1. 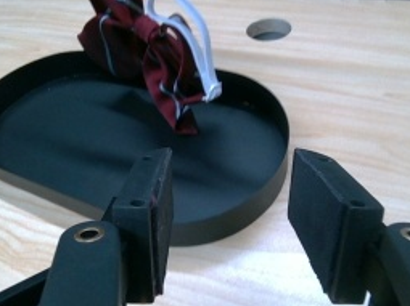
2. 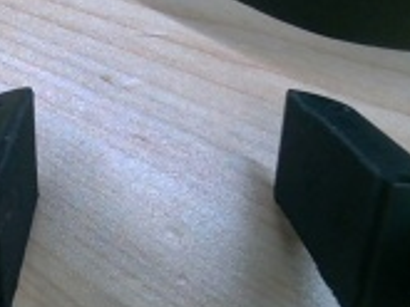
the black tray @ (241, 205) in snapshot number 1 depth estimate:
20.9 centimetres
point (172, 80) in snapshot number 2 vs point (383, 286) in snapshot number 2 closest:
point (383, 286) in snapshot number 2
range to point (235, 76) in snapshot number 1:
29.1 centimetres
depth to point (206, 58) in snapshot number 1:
21.9 centimetres
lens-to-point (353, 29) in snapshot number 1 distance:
36.8 centimetres
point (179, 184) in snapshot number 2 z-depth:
11.2 centimetres
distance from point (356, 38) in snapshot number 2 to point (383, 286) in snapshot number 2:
7.3 centimetres
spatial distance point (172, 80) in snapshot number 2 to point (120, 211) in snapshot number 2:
3.3 centimetres
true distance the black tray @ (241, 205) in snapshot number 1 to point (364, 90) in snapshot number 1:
17.2 centimetres
